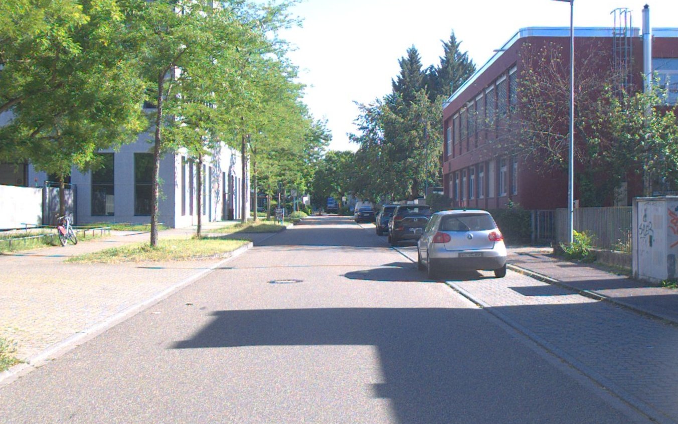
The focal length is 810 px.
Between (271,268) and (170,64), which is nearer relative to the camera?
(271,268)

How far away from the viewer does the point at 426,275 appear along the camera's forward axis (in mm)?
18929

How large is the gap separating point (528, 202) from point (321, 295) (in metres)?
22.4

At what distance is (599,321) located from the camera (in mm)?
10978

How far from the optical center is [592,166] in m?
31.5

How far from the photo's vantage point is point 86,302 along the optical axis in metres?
13.6

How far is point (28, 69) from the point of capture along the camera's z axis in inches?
1168

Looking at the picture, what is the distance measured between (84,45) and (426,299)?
50.1 feet

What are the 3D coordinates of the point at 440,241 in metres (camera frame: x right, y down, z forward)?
(2.25, 0.63, 17.81)

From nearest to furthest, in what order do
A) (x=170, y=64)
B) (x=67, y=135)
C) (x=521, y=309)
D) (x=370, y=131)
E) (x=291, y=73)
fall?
(x=521, y=309), (x=170, y=64), (x=67, y=135), (x=291, y=73), (x=370, y=131)

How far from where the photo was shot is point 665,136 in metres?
31.1

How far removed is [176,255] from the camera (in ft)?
78.9

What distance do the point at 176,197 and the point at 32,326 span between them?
41.2 meters

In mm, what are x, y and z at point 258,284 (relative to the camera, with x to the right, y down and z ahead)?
(-1655, 1415, 16685)

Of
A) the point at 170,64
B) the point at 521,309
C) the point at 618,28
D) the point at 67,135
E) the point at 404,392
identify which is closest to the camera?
the point at 404,392

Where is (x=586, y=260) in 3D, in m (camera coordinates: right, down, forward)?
(6.41, 1.18, 20.83)

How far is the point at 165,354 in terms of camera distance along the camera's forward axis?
8823mm

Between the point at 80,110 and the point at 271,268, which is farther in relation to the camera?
the point at 80,110

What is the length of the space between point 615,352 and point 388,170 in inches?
2575

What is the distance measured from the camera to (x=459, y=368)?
790cm

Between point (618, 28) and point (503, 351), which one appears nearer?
point (503, 351)

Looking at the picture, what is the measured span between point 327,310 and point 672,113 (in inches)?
896

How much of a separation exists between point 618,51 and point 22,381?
32147 mm
